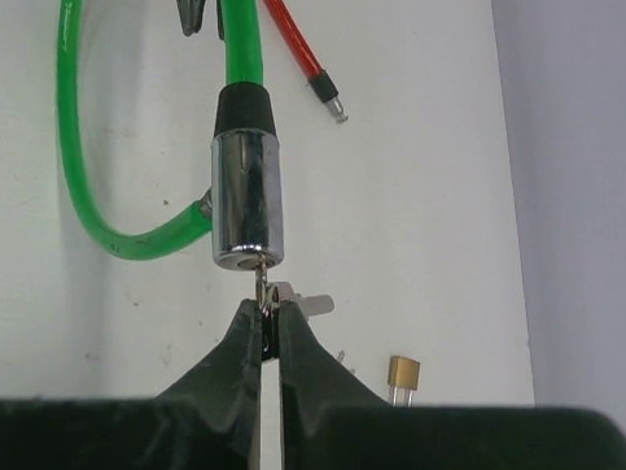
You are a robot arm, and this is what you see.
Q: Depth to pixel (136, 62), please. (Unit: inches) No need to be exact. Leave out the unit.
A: 14
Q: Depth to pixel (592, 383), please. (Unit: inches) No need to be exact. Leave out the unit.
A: 23
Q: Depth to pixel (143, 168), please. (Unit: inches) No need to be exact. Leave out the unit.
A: 13
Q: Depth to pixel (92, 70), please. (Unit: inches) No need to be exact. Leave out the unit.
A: 13
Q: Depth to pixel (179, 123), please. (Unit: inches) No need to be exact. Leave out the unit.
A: 14
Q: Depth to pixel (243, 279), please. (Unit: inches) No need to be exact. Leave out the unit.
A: 15
